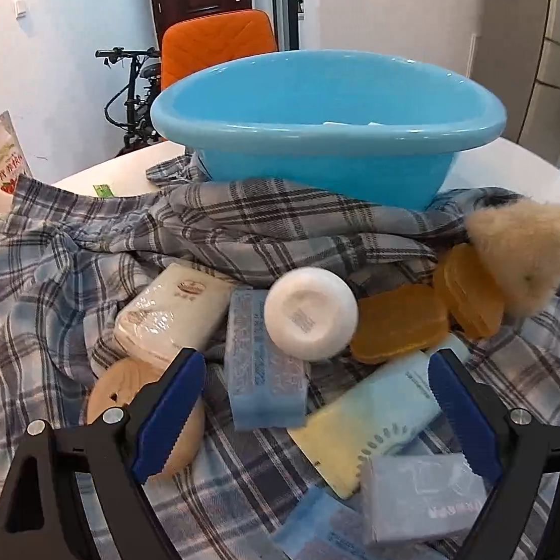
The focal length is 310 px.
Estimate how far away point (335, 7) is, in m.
1.067
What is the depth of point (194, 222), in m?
0.208
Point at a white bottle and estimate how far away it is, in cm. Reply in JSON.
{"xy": [310, 306], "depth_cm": 12.2}
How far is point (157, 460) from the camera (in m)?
0.065
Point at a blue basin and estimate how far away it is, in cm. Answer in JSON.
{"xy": [371, 127], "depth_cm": 13.6}
